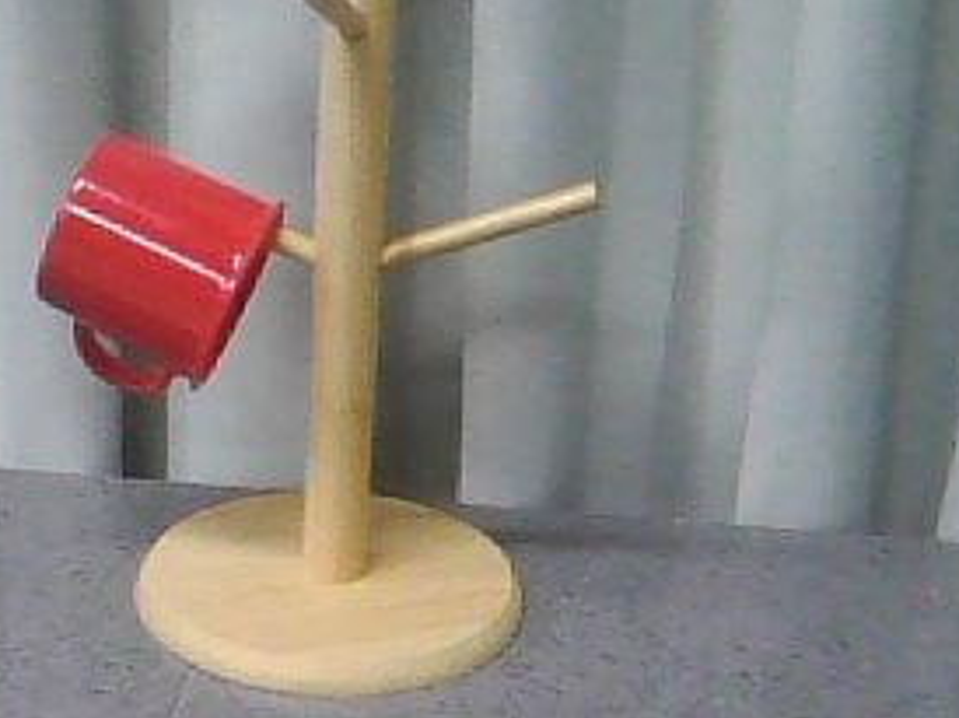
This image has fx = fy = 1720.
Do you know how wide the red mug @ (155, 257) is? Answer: Around 7.2 centimetres, I'd say.
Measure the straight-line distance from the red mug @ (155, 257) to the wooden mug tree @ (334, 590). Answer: 14.4 centimetres or so.
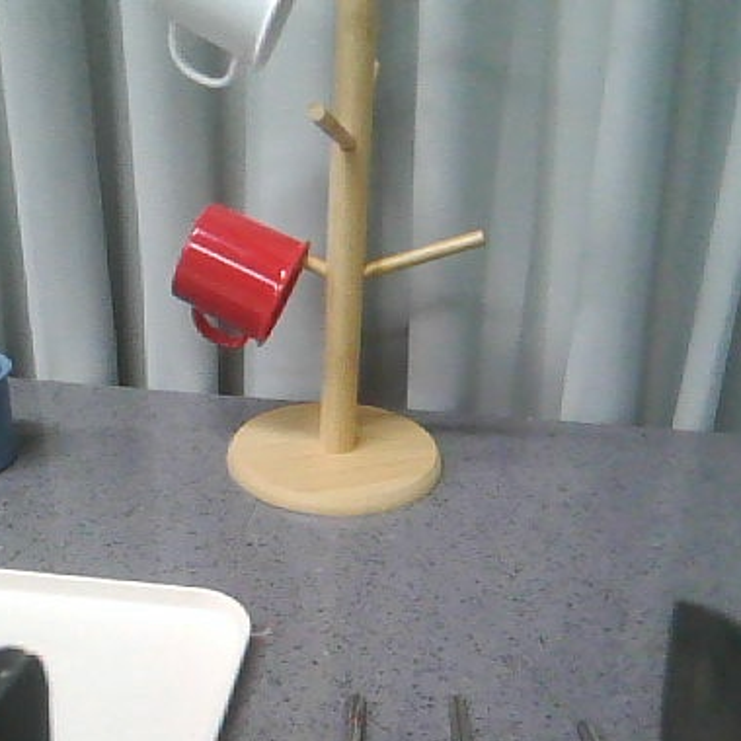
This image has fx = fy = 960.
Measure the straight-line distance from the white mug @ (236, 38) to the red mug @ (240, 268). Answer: 13.1 centimetres or so.
